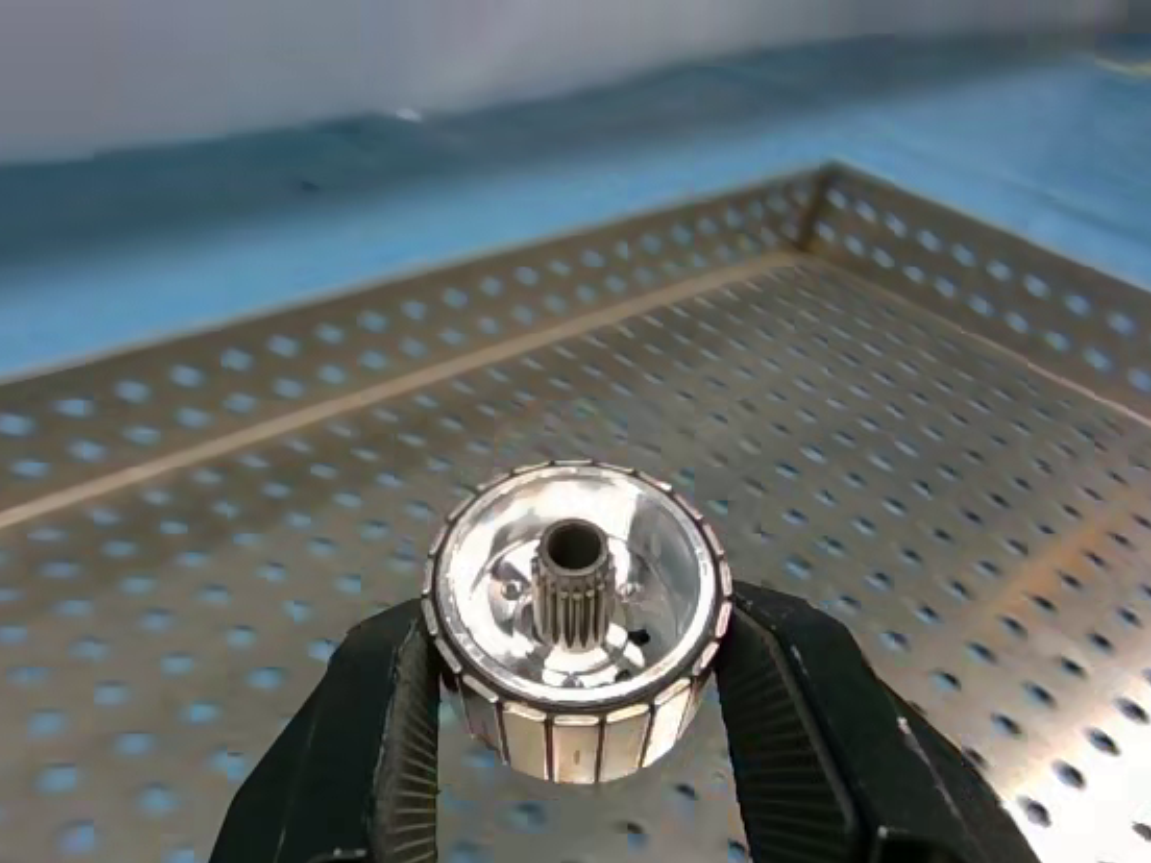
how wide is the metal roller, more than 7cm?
nope
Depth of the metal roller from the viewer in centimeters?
9.5
